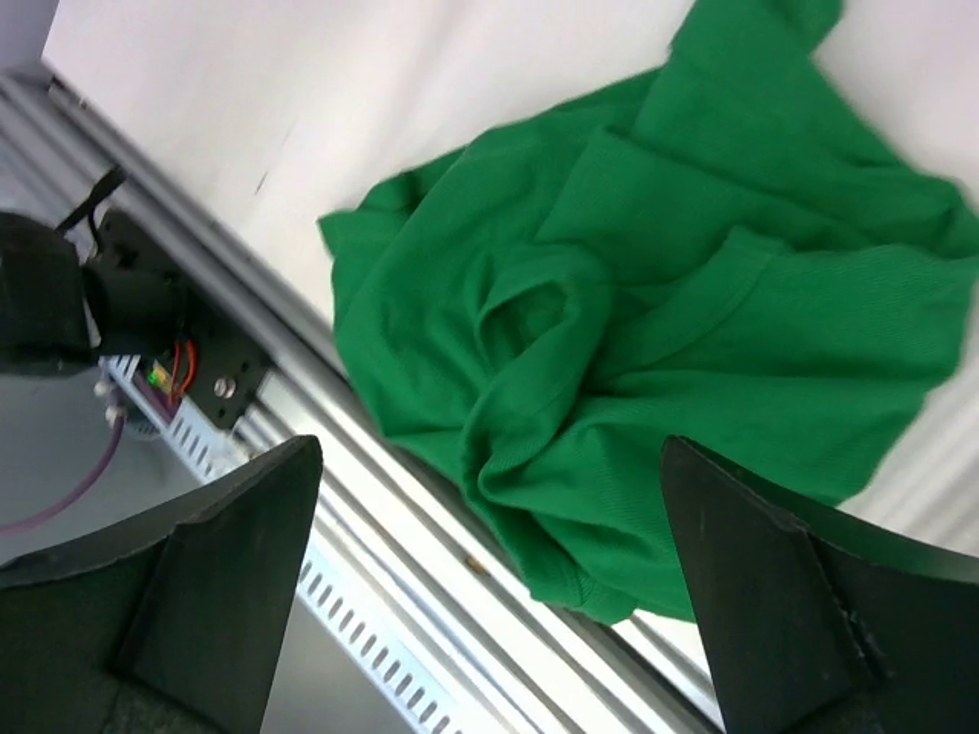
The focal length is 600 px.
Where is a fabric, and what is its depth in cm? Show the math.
Location: (692, 251)
Opposite edges: (432, 464), (904, 166)
Span in the image = √((904 - 432)² + (464 - 166)²) = 558 px
Real span ≈ 26.1 cm
Distance from the camera = focal length · real span / span in the image = 600 · 26.1 / 558 = 28.1 cm
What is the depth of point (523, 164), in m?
0.301
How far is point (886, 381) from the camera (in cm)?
23.3
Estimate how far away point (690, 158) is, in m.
0.268
